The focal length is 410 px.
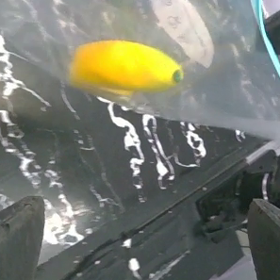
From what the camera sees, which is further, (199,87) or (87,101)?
(87,101)

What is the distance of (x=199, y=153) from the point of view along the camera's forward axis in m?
0.599

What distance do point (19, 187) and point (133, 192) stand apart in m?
0.147

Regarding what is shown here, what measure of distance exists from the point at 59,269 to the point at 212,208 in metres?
0.241

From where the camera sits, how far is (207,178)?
0.602m

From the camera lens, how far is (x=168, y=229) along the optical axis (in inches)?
21.57

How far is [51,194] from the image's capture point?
461 millimetres

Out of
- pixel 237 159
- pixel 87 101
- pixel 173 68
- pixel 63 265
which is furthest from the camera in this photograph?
pixel 237 159

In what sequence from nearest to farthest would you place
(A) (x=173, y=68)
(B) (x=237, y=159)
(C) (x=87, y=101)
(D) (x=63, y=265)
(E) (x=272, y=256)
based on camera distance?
(E) (x=272, y=256)
(A) (x=173, y=68)
(D) (x=63, y=265)
(C) (x=87, y=101)
(B) (x=237, y=159)

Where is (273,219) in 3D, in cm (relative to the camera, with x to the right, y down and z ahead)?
(3.9, 2.3, 11.8)

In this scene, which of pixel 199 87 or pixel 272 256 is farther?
pixel 199 87

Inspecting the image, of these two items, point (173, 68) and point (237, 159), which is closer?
point (173, 68)

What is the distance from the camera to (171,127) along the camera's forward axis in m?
0.576

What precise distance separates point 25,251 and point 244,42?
0.504ft

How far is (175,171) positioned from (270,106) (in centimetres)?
34.6

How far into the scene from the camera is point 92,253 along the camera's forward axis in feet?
1.579

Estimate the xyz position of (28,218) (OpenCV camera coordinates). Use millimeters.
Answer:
(-36, 25, 131)

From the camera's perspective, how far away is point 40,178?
1.499 feet

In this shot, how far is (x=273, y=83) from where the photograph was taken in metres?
0.220

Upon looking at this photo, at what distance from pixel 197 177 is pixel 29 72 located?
0.902ft

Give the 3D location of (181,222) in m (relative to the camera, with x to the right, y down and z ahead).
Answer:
(0.058, 0.116, 0.562)

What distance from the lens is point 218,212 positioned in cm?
59.1

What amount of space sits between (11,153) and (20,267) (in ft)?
1.103
